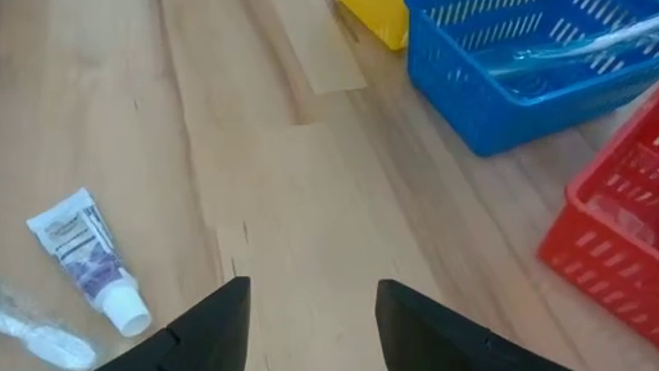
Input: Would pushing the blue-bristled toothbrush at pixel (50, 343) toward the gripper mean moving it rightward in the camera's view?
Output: Yes
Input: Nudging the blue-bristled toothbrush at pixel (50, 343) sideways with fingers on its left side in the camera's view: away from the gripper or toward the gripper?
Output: Toward the gripper
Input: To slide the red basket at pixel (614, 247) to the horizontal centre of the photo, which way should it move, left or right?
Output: Left
